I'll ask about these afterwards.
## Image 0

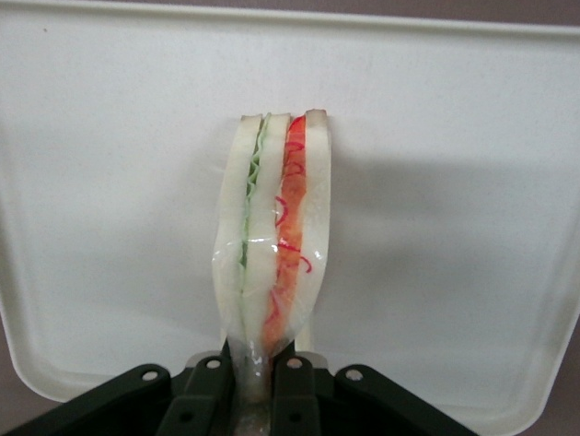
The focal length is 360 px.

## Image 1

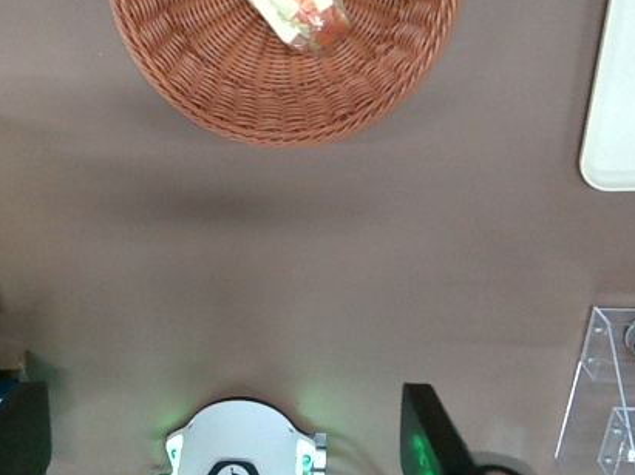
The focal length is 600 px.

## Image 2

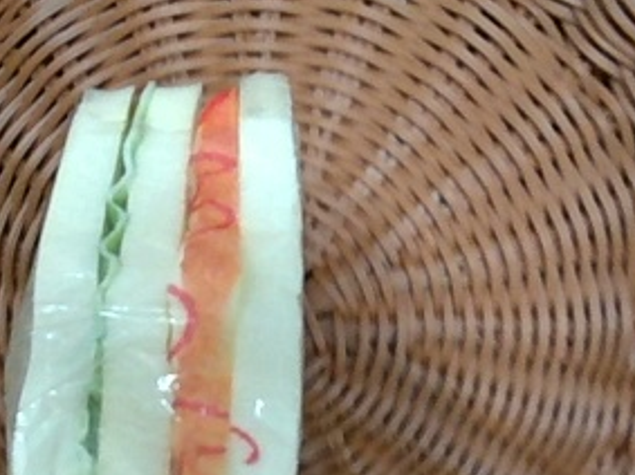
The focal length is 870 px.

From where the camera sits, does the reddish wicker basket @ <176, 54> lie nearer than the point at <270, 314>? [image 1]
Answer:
Yes
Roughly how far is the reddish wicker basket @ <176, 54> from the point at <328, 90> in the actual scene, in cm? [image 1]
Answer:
The reddish wicker basket @ <176, 54> and the point at <328, 90> sit about 14.3 centimeters from each other.
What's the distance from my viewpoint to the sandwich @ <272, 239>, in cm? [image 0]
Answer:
The sandwich @ <272, 239> is at a depth of 13.4 centimeters.
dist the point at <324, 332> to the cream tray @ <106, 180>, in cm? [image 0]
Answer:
Straight-line distance, the point at <324, 332> to the cream tray @ <106, 180>: 17.4 centimeters.
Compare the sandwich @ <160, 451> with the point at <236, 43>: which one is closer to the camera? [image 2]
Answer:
Between the sandwich @ <160, 451> and the point at <236, 43>, the one more in the foreground is the sandwich @ <160, 451>.
